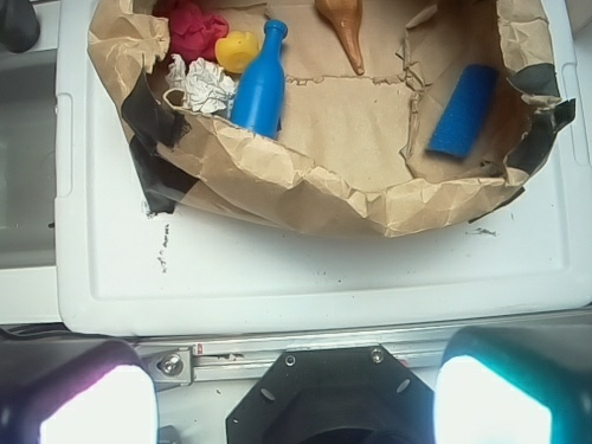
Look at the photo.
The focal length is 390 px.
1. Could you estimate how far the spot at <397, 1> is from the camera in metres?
0.302 meters
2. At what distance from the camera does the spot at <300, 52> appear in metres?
0.296 meters
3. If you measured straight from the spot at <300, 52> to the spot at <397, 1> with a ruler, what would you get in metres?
0.088 meters
